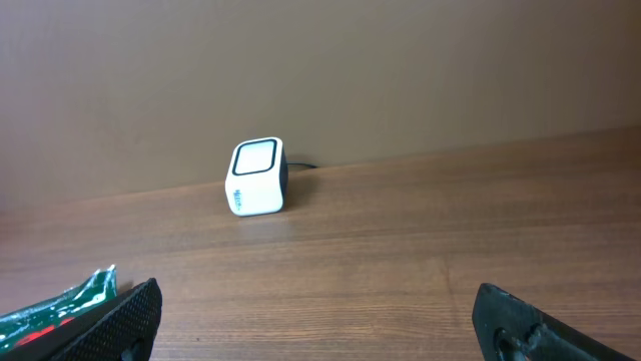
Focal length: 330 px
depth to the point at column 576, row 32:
0.482 m
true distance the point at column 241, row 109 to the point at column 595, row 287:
0.547 m
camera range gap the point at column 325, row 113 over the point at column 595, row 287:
0.299 m
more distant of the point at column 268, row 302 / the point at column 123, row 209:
the point at column 123, row 209
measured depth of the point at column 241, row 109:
0.601 m
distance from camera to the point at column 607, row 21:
0.471 m
